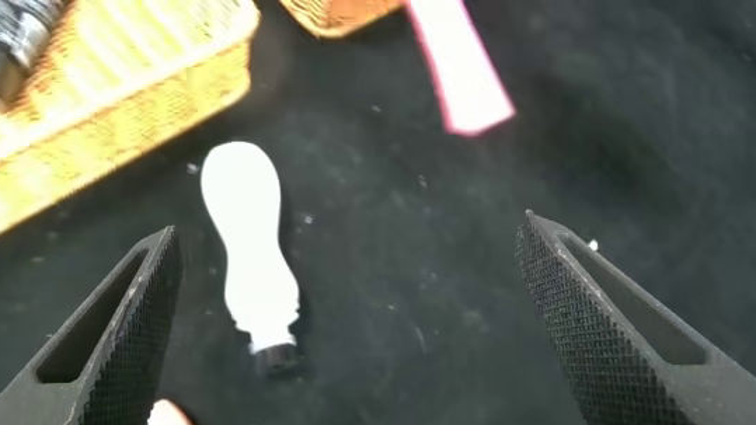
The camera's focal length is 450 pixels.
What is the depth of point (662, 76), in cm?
46.3
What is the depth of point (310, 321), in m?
0.30
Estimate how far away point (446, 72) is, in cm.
41.0
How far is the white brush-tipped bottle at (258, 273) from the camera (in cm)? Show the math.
Real span ≈ 14.9 cm
Edges: (230, 142), (279, 368)
Span in pixels = √((279 - 230)² + (368 - 142)²) = 231 px
Depth = focal length × real span / span in pixels = 450 × 14.9 / 231 = 29.0 cm
